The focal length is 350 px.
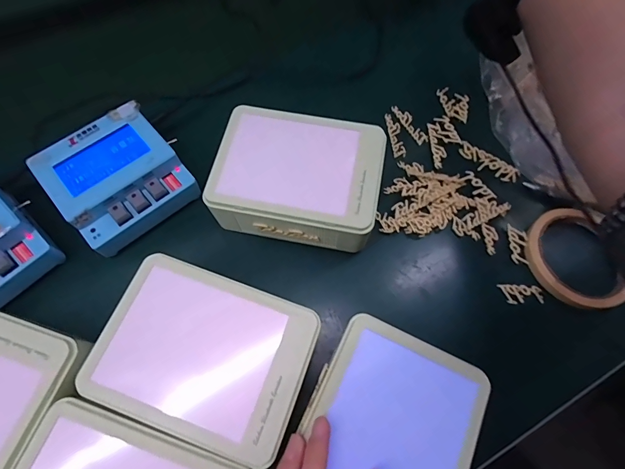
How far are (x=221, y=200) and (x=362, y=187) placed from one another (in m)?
0.114

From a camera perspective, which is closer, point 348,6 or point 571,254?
point 571,254

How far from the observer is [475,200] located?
0.342 m

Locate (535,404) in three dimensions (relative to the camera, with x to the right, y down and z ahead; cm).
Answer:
(21.3, 16.3, 33.9)

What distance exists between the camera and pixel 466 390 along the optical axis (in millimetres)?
234

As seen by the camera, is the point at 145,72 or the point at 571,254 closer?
the point at 571,254

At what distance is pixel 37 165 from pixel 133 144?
0.078 metres

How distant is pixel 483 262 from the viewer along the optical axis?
337 millimetres

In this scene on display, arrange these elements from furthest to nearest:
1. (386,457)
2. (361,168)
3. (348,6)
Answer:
1. (348,6)
2. (361,168)
3. (386,457)

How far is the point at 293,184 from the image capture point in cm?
44.6

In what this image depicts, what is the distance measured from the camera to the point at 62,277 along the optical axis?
1.034 feet

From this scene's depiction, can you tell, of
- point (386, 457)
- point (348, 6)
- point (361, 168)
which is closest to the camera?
point (386, 457)

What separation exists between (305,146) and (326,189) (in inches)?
2.28

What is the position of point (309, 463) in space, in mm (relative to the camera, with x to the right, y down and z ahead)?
(-2, 133, 205)

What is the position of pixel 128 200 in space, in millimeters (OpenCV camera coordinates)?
(-157, -29, 300)

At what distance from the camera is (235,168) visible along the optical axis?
0.441 m

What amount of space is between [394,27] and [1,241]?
1.513 feet

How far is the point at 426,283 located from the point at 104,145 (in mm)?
325

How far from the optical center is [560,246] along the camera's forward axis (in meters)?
0.367

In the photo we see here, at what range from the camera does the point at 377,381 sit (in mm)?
236

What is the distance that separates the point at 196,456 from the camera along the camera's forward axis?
0.711ft

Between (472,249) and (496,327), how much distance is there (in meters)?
0.088
